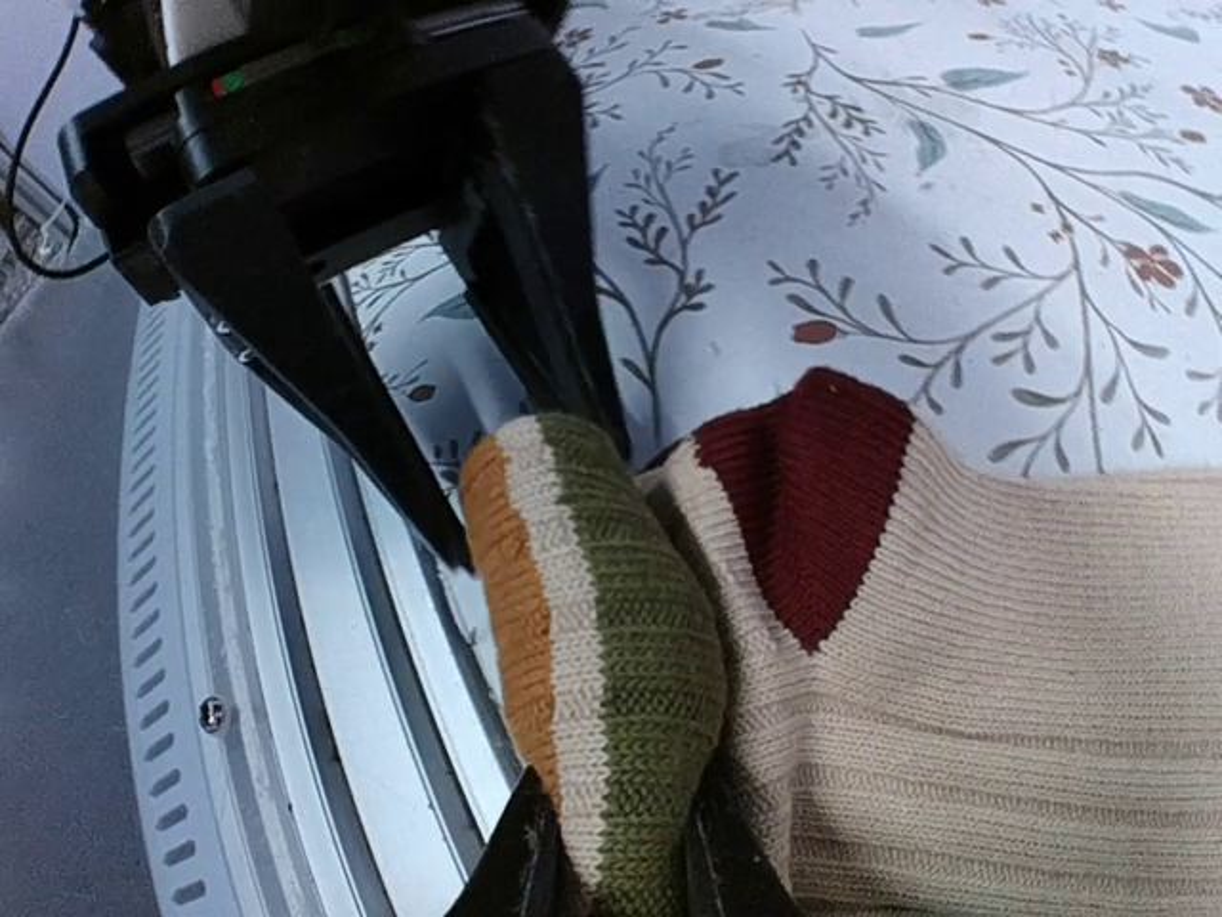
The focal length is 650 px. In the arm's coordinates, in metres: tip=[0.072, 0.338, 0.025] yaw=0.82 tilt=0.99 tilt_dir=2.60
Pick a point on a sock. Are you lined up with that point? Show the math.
Sock: pixel (604, 625)
Where the gripper would land, going straight down: (622, 786)
Offset right in the image ~ 0.006 m (as if seen from straight overhead; perspective puts the point's pixel left of the landing spot)
Offset up in the image ~ 0.021 m
Image right, in the arm's axes = (cos(yaw), sin(yaw)) = (cos(0.82), sin(0.82)) = (0.682, 0.731)
Image up, in the arm's axes = (-sin(yaw), cos(yaw)) = (-0.731, 0.682)
Move = offset right * image right + offset up * image up = 0.006 * (0.682, 0.731) + 0.021 * (-0.731, 0.682) = (-0.011, 0.019) m
Target = tip + move = (0.072, 0.338) + (-0.011, 0.019) = (0.061, 0.357) m
Length of the move = sqrt((-0.011)**2 + 0.019**2) = 0.022 m
Lined up (within 0.02 m)? 0.022 >= 0.02, so no
